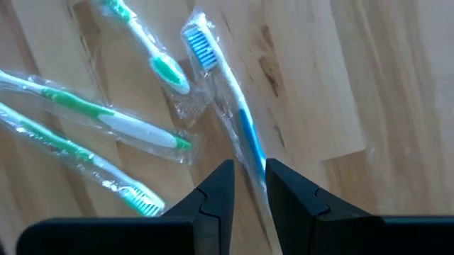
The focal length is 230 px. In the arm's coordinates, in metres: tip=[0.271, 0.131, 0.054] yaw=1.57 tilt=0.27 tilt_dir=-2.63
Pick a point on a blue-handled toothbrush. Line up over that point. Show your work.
Blue-handled toothbrush: pixel (248, 129)
Spot straight below the gripper: (257, 144)
Offset right in the image ~ -0.006 m
Offset up in the image ~ 0.011 m
Image right, in the arm's axes = (cos(yaw), sin(yaw)) = (cos(1.57), sin(1.57)) = (0.001, 1.000)
Image up, in the arm's axes = (-sin(yaw), cos(yaw)) = (-1.000, 0.001)
Move = offset right * image right + offset up * image up = -0.006 * (0.001, 1.000) + 0.011 * (-1.000, 0.001) = (-0.011, -0.006) m
New position = tip + move = (0.271, 0.131) + (-0.011, -0.006) = (0.260, 0.125) m
Length of the move = sqrt((-0.011)**2 + (-0.006)**2) = 0.013 m
Lined up to begin with (within 0.02 m)? 0.013 < 0.02, so yes
